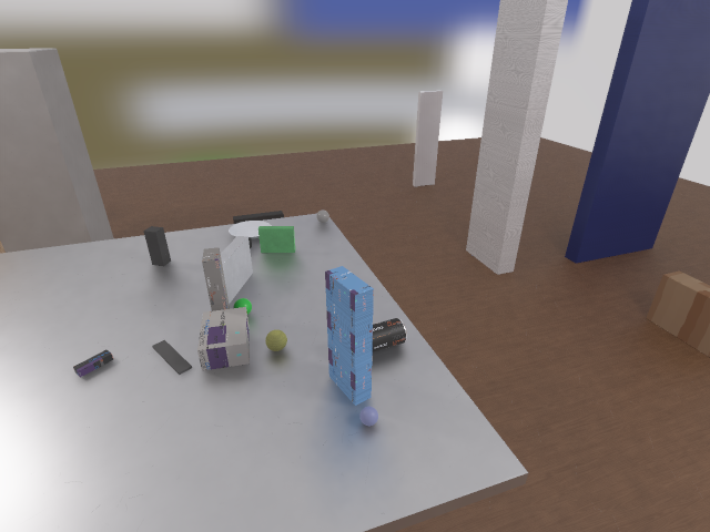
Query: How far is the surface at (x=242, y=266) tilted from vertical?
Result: 0 deg
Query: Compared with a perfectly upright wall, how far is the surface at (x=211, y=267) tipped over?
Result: 0 deg
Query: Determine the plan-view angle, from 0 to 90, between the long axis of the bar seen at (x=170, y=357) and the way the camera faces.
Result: 46 deg
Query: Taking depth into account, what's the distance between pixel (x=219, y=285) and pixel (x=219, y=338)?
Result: 12 centimetres
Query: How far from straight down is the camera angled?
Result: 61 deg
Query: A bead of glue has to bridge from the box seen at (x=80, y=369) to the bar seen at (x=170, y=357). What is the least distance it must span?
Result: 7 centimetres
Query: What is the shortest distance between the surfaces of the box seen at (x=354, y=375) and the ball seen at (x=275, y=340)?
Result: 11 centimetres
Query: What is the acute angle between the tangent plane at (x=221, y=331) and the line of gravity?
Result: 90 deg
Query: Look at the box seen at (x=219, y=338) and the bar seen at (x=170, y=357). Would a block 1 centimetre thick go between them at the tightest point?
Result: yes
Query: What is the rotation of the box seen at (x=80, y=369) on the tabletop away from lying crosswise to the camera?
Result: 53 deg
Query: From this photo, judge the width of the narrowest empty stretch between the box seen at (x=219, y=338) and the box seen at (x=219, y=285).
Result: 1 centimetre
